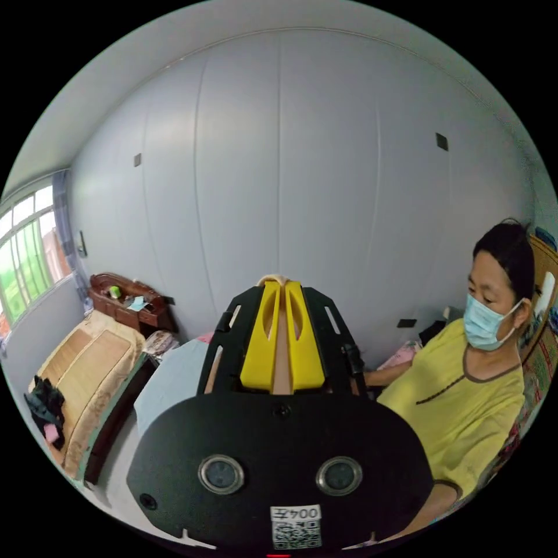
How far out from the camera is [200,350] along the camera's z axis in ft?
3.858

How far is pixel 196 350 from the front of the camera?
1.182m
